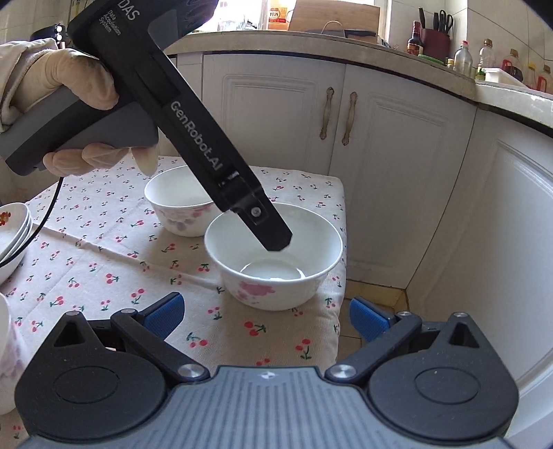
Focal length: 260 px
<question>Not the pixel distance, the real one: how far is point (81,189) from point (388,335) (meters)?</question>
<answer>~0.502m</answer>
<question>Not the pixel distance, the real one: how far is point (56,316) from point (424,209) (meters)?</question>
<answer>~0.835m</answer>
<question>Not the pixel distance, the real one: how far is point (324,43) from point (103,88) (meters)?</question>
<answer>~0.543m</answer>
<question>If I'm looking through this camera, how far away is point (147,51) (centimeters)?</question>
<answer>~8.4cm</answer>
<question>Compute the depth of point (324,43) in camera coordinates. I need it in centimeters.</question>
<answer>~44.5cm</answer>
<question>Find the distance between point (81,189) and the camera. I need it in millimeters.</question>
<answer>~374mm</answer>
